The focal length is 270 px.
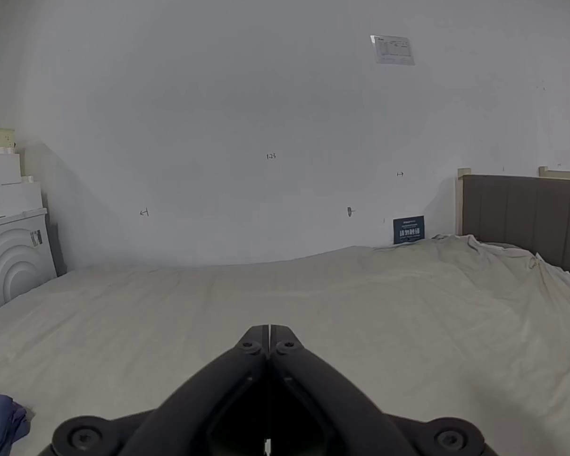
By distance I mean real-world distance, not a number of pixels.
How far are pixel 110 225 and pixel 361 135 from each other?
51.29 inches

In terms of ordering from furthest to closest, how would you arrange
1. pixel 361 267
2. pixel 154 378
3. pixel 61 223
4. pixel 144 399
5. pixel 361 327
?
pixel 61 223 > pixel 361 267 > pixel 361 327 > pixel 154 378 > pixel 144 399

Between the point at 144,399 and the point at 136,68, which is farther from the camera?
the point at 136,68

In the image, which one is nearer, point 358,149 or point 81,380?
point 81,380

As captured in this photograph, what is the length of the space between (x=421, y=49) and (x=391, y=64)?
8.75 inches

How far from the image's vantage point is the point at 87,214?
1.149 m

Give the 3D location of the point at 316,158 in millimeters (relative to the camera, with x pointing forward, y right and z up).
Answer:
(1151, 141, 304)

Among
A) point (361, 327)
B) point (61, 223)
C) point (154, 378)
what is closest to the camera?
point (154, 378)

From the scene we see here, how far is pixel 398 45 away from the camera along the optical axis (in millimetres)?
1051

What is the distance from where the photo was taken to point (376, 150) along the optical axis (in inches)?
45.43

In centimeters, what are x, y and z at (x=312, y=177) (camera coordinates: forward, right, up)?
(116.6, 12.1, 22.1)

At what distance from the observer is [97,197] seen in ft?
3.729

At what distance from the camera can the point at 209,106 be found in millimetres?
1085

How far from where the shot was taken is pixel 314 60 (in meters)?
1.062

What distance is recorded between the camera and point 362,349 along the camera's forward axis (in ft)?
1.645

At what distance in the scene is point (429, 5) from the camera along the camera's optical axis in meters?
0.991

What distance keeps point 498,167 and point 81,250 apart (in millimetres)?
2376

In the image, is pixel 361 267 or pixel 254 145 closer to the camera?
pixel 361 267

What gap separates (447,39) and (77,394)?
1979 millimetres

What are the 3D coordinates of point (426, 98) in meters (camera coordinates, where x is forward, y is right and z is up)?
(1.112, 0.717, 0.627)

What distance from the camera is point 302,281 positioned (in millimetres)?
883

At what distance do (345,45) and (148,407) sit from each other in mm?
1455

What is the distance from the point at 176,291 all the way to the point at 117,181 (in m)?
0.693
